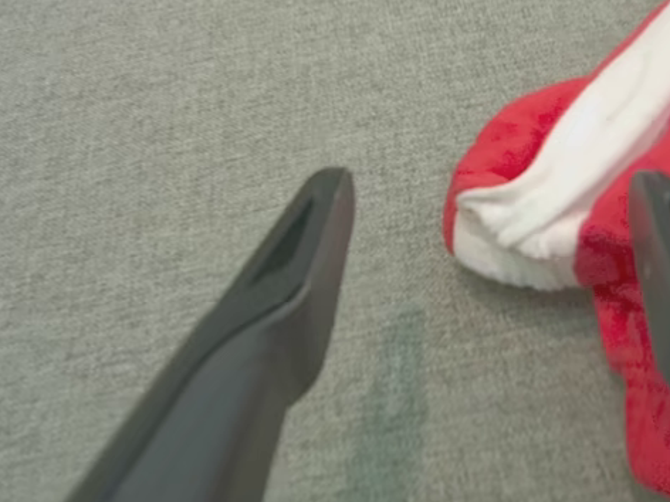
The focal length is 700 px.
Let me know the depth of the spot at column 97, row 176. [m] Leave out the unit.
0.179

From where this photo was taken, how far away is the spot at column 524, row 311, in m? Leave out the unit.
0.132

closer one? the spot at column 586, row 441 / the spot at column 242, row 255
spot at column 586, row 441

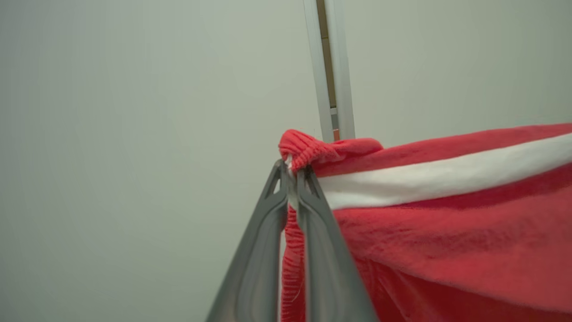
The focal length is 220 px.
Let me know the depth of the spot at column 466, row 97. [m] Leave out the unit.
0.585

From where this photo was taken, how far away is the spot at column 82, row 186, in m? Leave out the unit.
0.478

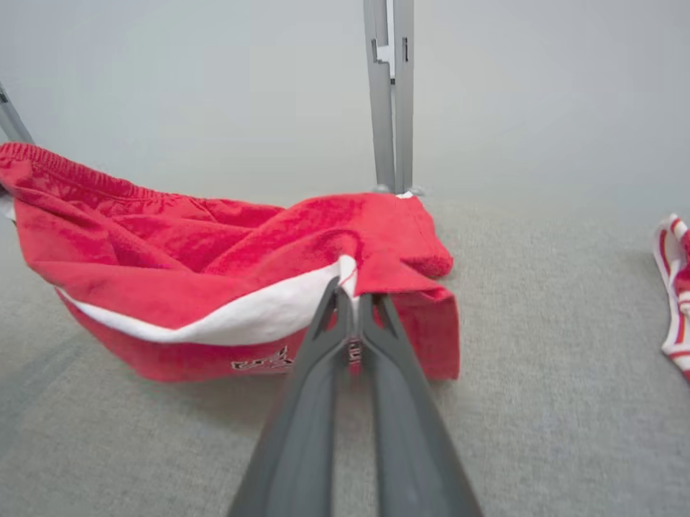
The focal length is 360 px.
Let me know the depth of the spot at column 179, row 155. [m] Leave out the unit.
0.847

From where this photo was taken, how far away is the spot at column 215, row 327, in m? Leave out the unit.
0.128

